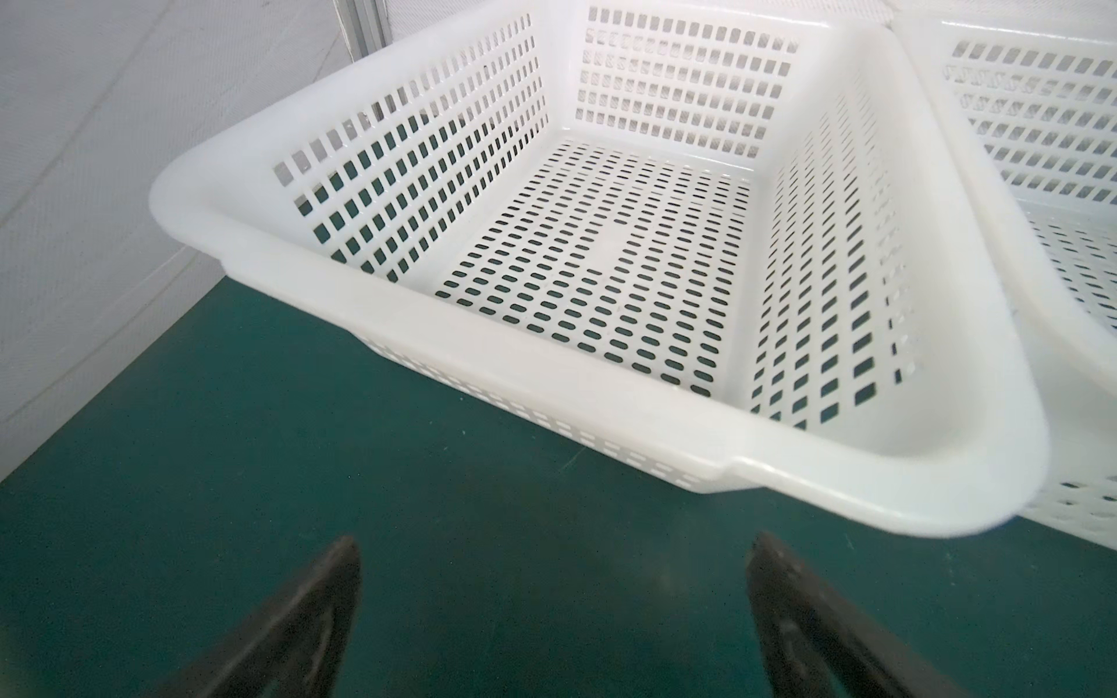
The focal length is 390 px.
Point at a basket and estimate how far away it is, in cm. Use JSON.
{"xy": [634, 214], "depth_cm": 29.3}
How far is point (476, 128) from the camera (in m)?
0.271
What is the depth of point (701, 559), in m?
0.159
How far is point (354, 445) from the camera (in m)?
0.186
